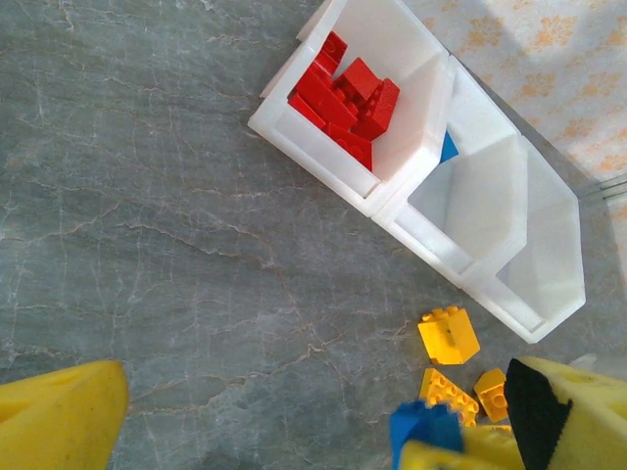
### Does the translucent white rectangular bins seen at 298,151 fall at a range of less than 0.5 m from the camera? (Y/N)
Y

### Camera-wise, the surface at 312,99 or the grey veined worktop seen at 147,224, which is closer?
The grey veined worktop seen at 147,224

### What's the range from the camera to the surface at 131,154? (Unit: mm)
Roughly 240 mm

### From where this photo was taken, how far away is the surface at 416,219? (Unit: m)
Roughly 0.317 m

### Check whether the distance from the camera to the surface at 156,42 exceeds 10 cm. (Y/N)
Y

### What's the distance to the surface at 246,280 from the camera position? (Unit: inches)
Roughly 10.3 in

